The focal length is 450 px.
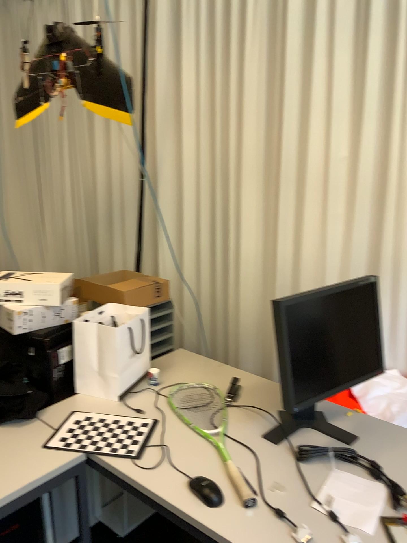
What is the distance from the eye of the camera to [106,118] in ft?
6.11

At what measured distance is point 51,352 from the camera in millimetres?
1800

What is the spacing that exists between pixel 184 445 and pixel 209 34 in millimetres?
1775

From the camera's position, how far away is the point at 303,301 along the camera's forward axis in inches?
55.6

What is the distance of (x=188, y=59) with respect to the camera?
220cm

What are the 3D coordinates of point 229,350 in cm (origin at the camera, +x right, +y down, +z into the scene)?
(14, 44, 236)

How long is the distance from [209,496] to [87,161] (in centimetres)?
215

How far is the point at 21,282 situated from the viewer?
1.79 metres

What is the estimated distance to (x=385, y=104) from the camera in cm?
170

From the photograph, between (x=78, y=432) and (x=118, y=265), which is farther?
(x=118, y=265)

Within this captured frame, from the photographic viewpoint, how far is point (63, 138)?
290cm

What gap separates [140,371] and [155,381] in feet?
0.28

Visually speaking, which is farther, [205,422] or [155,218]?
[155,218]

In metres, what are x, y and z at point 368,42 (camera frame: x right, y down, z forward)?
(0.62, -0.83, 1.68)

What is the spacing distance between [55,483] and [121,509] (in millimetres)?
740

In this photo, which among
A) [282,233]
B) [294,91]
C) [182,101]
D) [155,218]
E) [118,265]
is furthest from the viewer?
[118,265]

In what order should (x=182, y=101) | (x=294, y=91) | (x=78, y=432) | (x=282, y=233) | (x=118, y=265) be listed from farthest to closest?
1. (x=118, y=265)
2. (x=182, y=101)
3. (x=282, y=233)
4. (x=294, y=91)
5. (x=78, y=432)

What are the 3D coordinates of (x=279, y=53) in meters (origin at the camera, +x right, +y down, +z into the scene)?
(0.32, -0.89, 1.89)

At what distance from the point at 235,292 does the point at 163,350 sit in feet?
1.48

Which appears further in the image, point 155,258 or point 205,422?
point 155,258

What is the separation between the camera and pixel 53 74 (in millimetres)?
1814

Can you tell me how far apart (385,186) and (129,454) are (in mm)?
1356

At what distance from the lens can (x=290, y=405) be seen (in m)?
1.40
